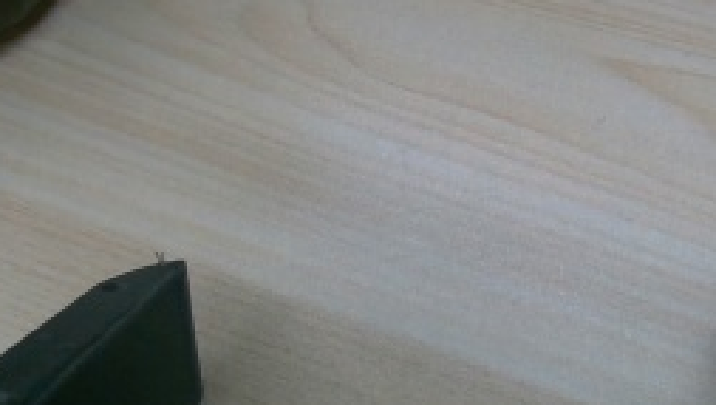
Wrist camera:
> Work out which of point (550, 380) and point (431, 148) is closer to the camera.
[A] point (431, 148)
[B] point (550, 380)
[B] point (550, 380)
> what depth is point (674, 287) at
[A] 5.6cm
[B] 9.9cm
[B] 9.9cm
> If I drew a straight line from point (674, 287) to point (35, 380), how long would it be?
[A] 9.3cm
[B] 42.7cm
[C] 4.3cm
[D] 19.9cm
[A] 9.3cm
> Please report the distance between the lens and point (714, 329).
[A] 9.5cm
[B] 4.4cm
[A] 9.5cm
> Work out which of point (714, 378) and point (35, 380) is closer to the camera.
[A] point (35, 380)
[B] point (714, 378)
[A] point (35, 380)
